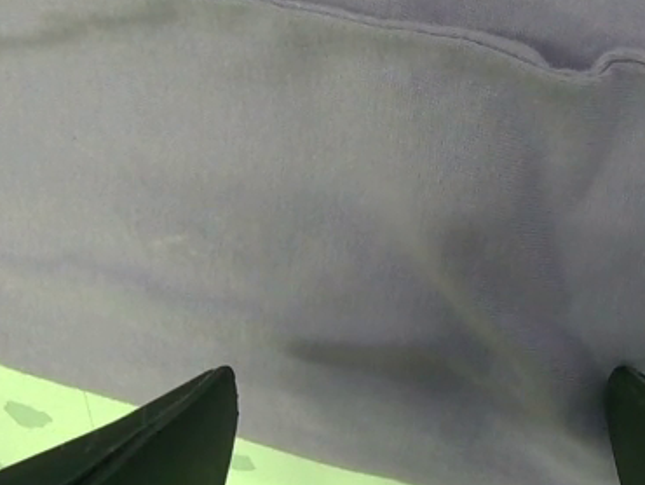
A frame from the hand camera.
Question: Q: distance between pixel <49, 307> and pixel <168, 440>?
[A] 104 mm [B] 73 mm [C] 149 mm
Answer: A

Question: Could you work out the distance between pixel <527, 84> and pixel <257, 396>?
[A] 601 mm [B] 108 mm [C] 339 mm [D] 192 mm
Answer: B

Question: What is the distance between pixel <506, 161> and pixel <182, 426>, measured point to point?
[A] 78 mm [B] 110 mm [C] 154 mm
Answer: A

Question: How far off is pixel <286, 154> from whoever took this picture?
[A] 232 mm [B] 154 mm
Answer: B

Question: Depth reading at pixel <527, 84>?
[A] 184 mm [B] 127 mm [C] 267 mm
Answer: B

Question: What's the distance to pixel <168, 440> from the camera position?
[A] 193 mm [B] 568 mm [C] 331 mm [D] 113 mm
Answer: D

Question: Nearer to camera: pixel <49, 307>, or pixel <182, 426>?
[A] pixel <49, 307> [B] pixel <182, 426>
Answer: B

